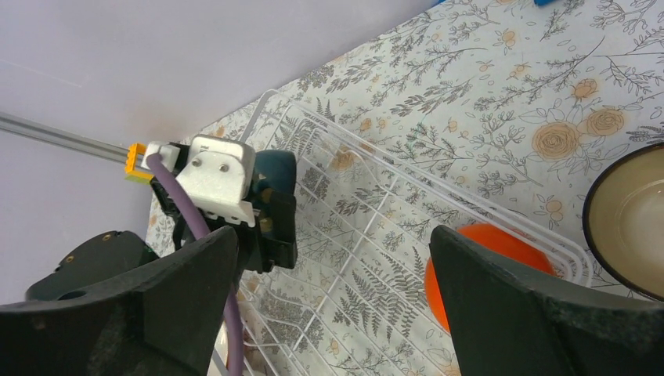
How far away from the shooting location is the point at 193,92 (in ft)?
2.110

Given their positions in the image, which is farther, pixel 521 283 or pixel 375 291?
pixel 375 291

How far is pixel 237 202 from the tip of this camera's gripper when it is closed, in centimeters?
10.9

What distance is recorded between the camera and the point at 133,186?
2.872 feet

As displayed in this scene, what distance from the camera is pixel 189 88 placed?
24.74 inches

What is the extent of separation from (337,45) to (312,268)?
1.138 feet

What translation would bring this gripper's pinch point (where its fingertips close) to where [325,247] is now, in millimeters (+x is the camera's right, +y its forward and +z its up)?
(-13, 324, -60)

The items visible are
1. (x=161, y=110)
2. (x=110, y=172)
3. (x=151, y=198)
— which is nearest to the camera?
(x=161, y=110)

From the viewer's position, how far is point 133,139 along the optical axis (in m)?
0.809

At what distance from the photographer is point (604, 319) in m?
0.053

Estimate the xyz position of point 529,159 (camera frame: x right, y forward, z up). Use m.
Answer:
(0.196, 0.339, 0.033)

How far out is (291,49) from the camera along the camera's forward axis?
0.545 m

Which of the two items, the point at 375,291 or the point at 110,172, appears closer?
the point at 375,291

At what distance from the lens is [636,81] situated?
0.300m

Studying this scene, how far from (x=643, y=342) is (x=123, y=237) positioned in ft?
0.744

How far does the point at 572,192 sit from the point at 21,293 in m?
0.935

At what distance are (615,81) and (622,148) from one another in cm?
6.6

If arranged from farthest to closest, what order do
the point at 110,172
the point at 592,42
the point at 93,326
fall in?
1. the point at 110,172
2. the point at 592,42
3. the point at 93,326

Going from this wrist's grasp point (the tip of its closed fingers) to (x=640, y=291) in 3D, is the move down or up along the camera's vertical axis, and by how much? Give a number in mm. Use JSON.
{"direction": "down", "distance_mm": 48}

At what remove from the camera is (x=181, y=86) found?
2.047ft

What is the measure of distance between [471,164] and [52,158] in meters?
0.868

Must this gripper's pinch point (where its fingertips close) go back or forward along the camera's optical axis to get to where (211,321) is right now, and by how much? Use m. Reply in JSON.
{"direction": "back", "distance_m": 0.030}

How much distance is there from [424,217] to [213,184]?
0.819 ft

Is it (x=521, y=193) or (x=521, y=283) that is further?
(x=521, y=193)

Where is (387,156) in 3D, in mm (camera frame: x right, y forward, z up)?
(69, 441, 46)

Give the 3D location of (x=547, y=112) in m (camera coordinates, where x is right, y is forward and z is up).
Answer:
(0.214, 0.339, 0.080)

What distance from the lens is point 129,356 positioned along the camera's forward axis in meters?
0.073
